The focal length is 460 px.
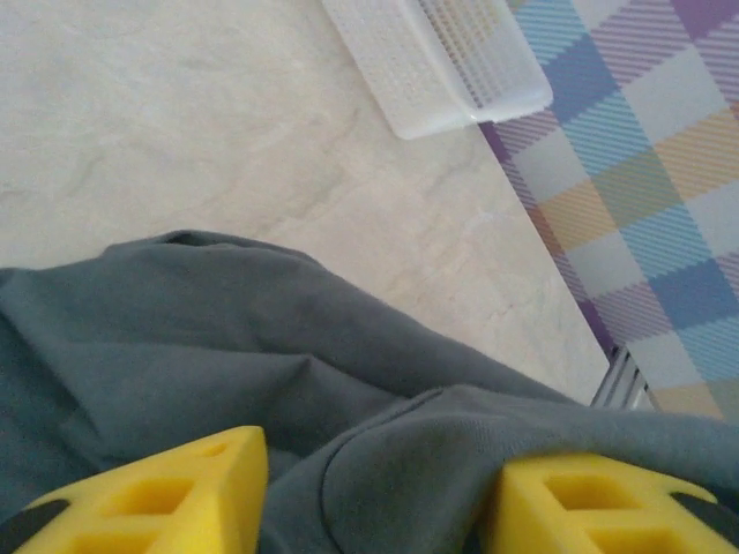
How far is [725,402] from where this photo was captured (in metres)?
0.657

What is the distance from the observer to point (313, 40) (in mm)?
491

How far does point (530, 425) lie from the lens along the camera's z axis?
0.073 meters

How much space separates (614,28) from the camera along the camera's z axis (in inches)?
23.04

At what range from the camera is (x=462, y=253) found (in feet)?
1.730

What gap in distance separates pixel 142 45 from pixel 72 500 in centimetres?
38.5

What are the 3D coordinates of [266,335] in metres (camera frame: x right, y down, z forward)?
(-0.055, 0.032, 0.257)

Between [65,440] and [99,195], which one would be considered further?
[99,195]

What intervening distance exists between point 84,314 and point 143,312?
2.8cm

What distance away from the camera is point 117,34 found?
1.128ft

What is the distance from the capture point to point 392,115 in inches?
20.04

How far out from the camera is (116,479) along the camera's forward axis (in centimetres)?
6.9

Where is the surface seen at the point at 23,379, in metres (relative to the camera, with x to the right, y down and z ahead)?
(-0.162, 0.048, 0.215)

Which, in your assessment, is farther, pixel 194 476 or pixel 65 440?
pixel 65 440

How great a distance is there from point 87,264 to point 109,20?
0.709ft

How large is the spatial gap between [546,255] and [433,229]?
0.785ft

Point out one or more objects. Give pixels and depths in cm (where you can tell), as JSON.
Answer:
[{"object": "t-shirt", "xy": [290, 369], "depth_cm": 22.3}, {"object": "basket", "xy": [445, 65]}]

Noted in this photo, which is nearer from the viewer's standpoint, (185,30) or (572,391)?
(185,30)
